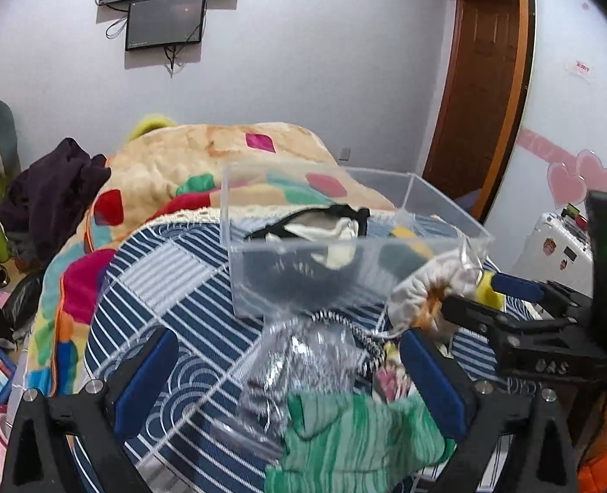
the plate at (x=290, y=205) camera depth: not in this picture
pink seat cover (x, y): can't see any pink seat cover
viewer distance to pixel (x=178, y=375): 15.0 centimeters
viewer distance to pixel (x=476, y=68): 139.1 centimeters
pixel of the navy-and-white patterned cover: (x=168, y=286)
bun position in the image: no bun visible
